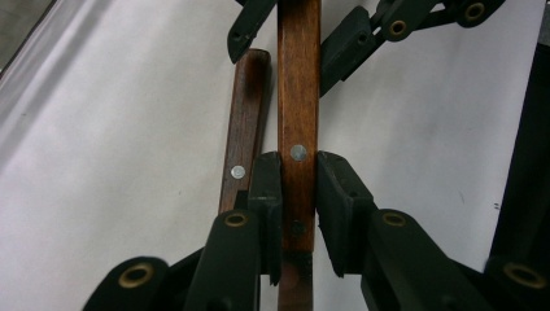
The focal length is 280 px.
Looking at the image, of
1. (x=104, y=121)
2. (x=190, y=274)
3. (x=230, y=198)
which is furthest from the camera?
(x=104, y=121)

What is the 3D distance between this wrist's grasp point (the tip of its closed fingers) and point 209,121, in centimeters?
5.4

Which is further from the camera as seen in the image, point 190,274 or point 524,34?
point 524,34

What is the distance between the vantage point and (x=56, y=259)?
124 millimetres

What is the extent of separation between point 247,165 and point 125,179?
0.059m

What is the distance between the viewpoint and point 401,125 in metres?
0.141

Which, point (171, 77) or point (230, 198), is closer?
point (230, 198)

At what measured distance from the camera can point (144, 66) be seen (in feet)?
0.471

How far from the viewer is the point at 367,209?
0.068 metres

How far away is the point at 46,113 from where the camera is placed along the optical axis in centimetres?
13.7

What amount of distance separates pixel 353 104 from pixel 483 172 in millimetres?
71

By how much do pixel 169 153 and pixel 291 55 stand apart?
0.079 m

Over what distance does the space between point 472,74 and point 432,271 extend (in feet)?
0.457

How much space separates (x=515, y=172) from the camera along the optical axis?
0.143 metres

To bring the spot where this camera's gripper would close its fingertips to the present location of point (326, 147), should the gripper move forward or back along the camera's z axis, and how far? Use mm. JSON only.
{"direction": "forward", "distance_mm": 24}

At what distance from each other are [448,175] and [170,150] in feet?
0.442

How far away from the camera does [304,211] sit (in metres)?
0.089

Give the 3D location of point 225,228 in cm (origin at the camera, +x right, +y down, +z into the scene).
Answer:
(-1.1, 1.6, 6.4)

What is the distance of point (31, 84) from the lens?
0.459 ft

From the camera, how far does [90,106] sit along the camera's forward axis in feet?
0.455

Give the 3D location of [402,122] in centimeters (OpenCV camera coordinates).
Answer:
(6.4, -1.7, 14.1)

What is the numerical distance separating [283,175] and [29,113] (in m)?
0.135

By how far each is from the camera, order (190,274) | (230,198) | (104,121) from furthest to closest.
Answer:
(104,121) → (230,198) → (190,274)

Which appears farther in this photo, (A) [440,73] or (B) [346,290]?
(A) [440,73]

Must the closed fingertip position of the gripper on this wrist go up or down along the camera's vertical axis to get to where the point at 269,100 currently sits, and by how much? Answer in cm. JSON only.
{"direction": "up", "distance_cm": 3.5}

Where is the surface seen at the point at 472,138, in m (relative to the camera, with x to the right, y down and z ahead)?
(0.099, -0.009, 0.140)

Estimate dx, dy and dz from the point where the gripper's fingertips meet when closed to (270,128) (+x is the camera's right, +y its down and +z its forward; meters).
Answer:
(-0.012, -0.021, 0.025)
